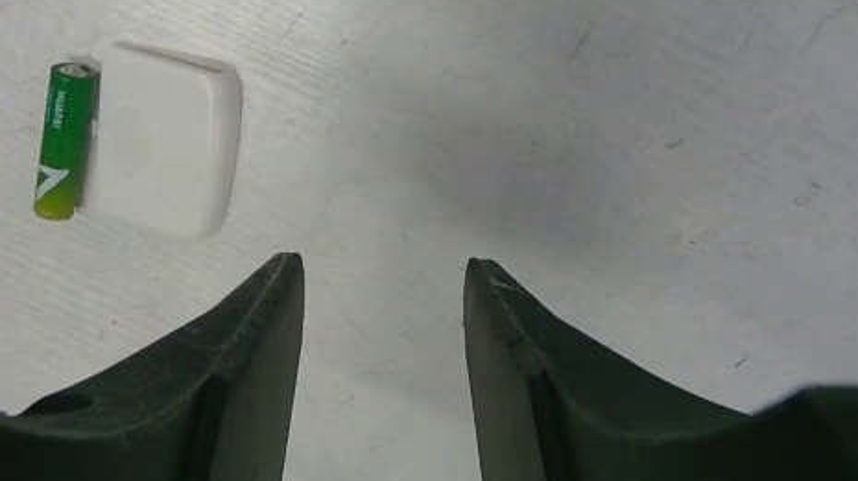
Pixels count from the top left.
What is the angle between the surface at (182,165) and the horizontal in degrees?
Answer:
3°
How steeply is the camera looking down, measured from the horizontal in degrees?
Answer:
61°
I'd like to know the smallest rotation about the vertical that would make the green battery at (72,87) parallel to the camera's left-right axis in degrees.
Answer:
72°
